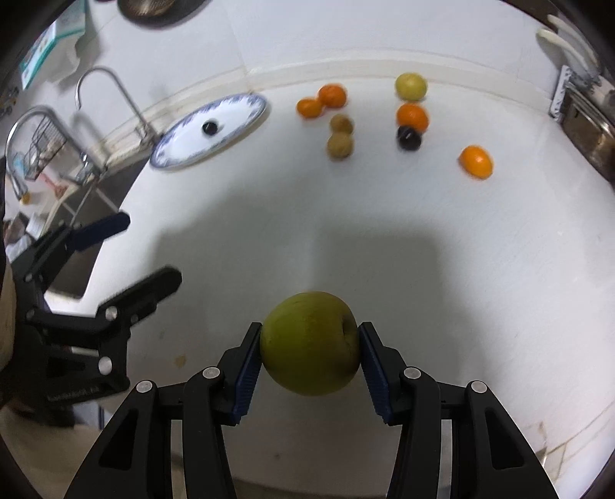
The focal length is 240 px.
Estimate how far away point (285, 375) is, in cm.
9.1
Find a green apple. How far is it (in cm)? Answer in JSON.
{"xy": [310, 342], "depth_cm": 8.9}
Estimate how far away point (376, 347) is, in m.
0.092
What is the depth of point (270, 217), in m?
0.208
